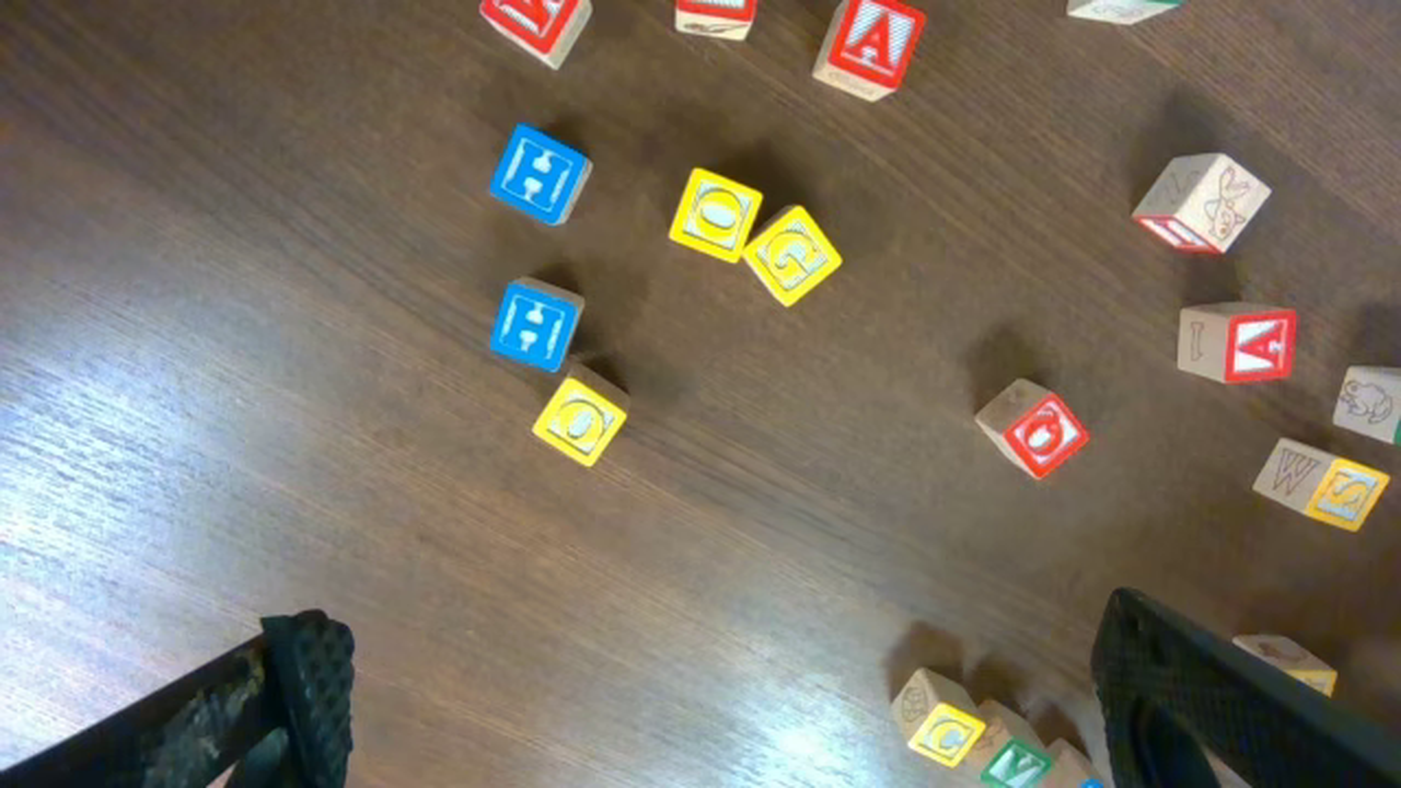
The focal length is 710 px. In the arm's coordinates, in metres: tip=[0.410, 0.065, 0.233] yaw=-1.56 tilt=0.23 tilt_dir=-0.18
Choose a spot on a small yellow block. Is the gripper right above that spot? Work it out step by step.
Small yellow block: pixel (716, 211)
Spot straight below the gripper: (676, 351)
Offset right in the image ≈ 0.016 m
Offset up in the image ≈ 0.062 m
Image right, in the arm's axes = (cos(yaw), sin(yaw)) = (cos(-1.56), sin(-1.56)) = (0.011, -1.000)
Image up, in the arm's axes = (-sin(yaw), cos(yaw)) = (1.000, 0.011)
Move = offset right * image right + offset up * image up = 0.016 * (0.011, -1.000) + 0.062 * (1.000, 0.011) = (0.062, -0.015) m
Goal = tip + move = (0.410, 0.065) + (0.062, -0.015) = (0.472, 0.050) m
Distance to move = sqrt(0.062^2 + (-0.015)^2) = 0.064 m
Lined up (within 0.02 m)? 0.064 >= 0.02, so no
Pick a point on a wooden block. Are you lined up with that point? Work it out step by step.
Wooden block: pixel (1205, 200)
Spot straight below the gripper: (676, 351)
Offset right in the image ≈ 0.220 m
Offset up in the image ≈ 0.070 m
Image right, in the arm's axes = (cos(yaw), sin(yaw)) = (cos(-1.56), sin(-1.56)) = (0.011, -1.000)
Image up, in the arm's axes = (-sin(yaw), cos(yaw)) = (1.000, 0.011)
Move = offset right * image right + offset up * image up = 0.220 * (0.011, -1.000) + 0.070 * (1.000, 0.011) = (0.072, -0.219) m
Goal = tip + move = (0.410, 0.065) + (0.072, -0.219) = (0.482, -0.154) m
Distance to move = sqrt(0.072^2 + (-0.219)^2) = 0.231 m
Lined up (within 0.02 m)? 0.231 >= 0.02, so no
